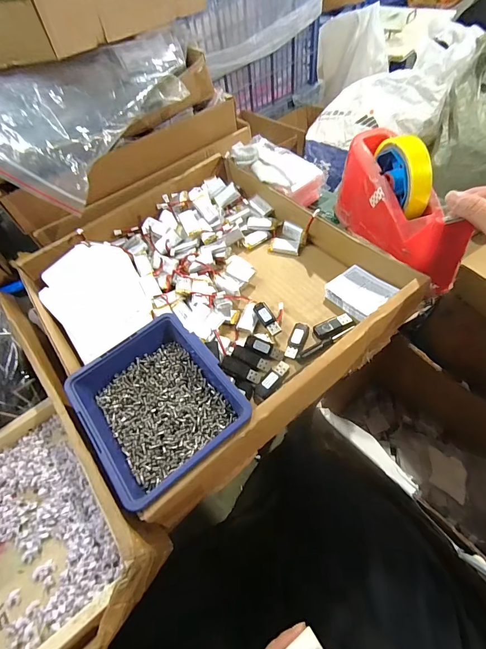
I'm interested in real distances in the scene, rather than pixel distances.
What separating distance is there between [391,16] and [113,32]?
85.02 inches

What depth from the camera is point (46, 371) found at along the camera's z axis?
33.2cm

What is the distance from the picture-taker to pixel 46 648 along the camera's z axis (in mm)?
229

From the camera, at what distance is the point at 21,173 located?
385 mm

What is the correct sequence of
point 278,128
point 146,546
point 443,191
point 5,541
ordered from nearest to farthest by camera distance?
point 146,546
point 5,541
point 443,191
point 278,128

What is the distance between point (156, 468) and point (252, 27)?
1.47 meters

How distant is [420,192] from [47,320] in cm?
44.4

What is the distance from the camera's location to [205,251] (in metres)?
0.44

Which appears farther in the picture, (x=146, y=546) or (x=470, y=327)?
(x=470, y=327)

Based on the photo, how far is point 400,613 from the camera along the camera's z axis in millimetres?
348

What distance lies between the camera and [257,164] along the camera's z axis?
0.49 metres

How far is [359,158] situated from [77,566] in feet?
1.66

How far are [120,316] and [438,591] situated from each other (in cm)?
49.3

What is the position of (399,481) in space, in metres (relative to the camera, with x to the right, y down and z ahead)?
(0.294, 0.296, 0.609)

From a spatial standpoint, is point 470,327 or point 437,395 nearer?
point 470,327

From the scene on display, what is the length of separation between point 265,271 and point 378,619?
41.3 centimetres

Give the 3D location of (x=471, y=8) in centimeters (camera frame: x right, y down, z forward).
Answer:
(103.2, -142.2, 146.0)

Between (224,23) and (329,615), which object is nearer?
(329,615)

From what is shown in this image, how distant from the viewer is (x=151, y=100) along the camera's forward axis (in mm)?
437

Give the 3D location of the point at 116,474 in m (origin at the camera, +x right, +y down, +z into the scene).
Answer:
(-0.101, 0.120, 0.259)

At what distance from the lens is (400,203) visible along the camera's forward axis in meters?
0.36

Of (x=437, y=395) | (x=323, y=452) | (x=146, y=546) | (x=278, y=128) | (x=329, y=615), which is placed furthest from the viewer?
(x=278, y=128)

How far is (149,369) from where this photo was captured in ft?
1.09
